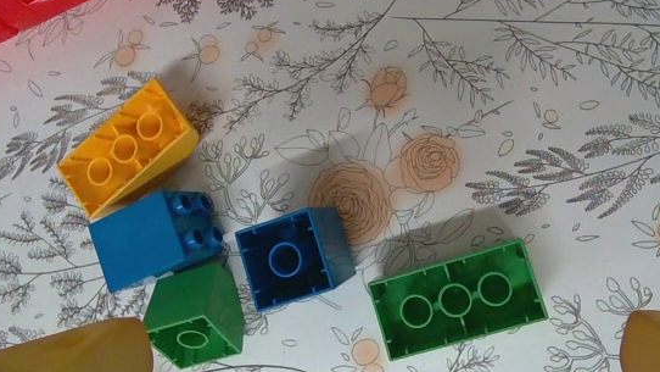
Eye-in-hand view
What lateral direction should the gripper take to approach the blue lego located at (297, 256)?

left

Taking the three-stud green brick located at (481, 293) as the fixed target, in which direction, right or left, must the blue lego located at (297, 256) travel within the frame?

right

